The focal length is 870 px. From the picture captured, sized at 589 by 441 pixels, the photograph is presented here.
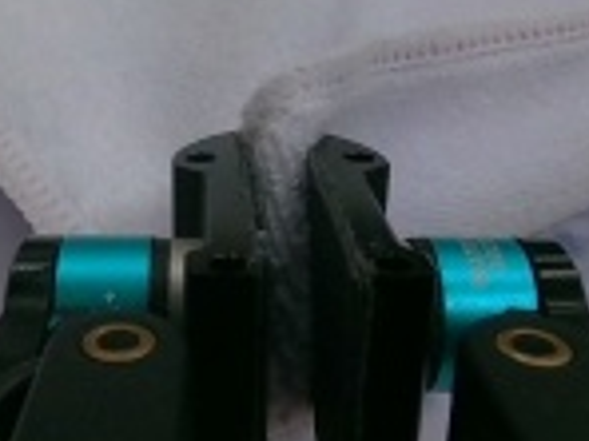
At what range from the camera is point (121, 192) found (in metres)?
0.146

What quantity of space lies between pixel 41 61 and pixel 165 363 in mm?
114

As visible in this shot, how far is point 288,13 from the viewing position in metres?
0.187

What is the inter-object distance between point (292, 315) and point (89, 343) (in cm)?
3.2

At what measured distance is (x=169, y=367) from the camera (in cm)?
6.7

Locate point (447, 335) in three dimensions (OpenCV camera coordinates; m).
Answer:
(0.014, 0.011, 0.083)

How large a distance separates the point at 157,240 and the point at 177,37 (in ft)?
0.335

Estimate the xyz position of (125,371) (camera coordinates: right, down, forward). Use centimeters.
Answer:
(-1.3, 1.2, 6.6)

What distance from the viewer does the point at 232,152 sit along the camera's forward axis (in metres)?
0.100

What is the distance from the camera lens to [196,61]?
17.5 cm

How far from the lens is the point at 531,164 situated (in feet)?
0.503

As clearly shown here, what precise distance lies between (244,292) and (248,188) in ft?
0.057

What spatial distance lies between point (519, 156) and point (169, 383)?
10.2 centimetres

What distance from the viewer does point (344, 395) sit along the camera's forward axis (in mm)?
86

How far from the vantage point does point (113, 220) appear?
139 millimetres

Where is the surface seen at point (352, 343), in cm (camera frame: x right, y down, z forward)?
(0.5, 1.1, 8.2)

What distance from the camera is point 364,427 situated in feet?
0.272

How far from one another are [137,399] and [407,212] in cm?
8.1
